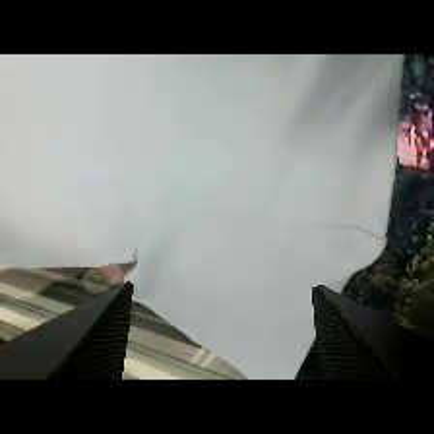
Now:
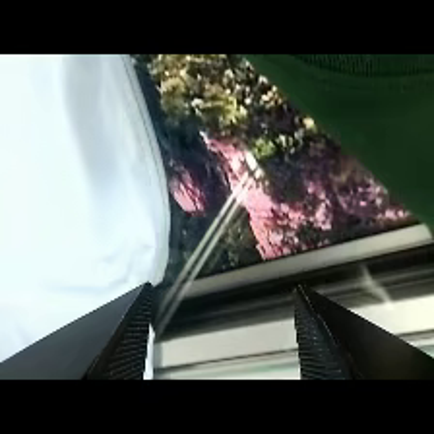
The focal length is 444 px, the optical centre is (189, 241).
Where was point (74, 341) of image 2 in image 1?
on the gripper
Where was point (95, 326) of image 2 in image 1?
on the gripper
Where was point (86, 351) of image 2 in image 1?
on the gripper
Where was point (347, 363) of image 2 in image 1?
on the gripper
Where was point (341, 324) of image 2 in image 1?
on the gripper
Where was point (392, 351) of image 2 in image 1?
on the gripper
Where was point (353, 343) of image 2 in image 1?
on the gripper
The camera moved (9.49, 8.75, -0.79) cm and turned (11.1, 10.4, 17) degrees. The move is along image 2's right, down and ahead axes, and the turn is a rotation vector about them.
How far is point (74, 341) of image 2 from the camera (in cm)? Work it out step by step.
Same point in image 1: it moves with the camera, so can't triangulate
Depth by eye ≈ 12.1 cm
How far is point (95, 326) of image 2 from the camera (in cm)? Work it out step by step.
Same point in image 1: it moves with the camera, so can't triangulate
Depth by eye ≈ 13.3 cm
